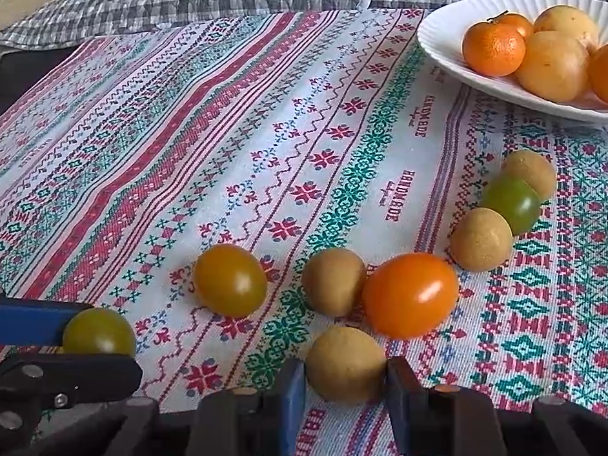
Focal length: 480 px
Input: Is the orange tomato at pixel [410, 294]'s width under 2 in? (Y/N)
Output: Y
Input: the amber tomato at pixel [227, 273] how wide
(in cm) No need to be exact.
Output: 3 cm
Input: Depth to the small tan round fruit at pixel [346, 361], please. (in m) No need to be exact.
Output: 0.14 m
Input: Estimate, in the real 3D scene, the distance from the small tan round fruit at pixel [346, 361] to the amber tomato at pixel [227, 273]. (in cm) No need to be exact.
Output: 7 cm
